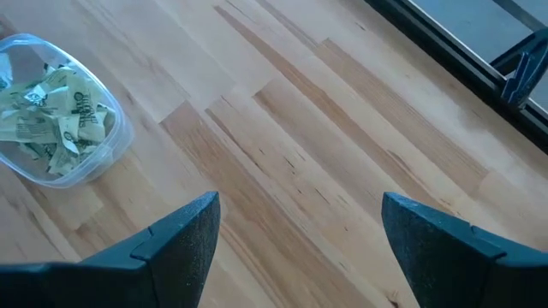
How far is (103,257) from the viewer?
0.059 m

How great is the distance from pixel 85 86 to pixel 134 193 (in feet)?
0.346

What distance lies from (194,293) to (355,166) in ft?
0.747

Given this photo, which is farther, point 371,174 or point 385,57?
point 385,57

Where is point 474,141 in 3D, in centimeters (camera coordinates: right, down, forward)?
(20.9, -1.4, 29.4)

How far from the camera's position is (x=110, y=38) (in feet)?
1.007

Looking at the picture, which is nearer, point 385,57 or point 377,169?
point 377,169

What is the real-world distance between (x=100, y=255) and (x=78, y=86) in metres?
0.240

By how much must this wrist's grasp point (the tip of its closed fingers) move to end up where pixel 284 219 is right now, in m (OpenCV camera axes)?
(-0.005, 0.044, 0.159)

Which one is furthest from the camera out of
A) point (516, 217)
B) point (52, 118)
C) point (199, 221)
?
point (516, 217)

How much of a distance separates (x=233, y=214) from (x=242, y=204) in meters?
0.013

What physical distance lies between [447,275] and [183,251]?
0.070m

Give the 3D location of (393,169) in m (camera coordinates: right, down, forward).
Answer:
(0.117, 0.015, 0.284)

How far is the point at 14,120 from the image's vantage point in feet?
0.774

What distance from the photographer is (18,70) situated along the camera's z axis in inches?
11.50

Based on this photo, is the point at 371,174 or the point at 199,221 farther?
the point at 371,174

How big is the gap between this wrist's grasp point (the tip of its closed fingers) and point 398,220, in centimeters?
3.4

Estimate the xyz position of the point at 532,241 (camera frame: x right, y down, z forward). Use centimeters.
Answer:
(25.0, 8.6, 27.2)

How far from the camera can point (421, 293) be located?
83 mm

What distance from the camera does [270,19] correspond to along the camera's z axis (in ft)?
1.053

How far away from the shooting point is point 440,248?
74 millimetres

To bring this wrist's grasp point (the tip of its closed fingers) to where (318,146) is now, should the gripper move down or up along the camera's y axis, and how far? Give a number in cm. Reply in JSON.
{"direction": "up", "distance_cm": 2.7}

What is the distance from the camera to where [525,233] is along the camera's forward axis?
0.274m

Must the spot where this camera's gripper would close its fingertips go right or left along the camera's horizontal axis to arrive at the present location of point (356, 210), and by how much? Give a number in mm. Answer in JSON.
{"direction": "right", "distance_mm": 65}

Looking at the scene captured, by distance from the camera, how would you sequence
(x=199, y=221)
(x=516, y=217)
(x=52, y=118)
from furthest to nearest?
(x=516, y=217)
(x=52, y=118)
(x=199, y=221)

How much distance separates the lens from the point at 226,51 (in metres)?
0.309

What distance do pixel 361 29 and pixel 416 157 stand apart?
0.525ft
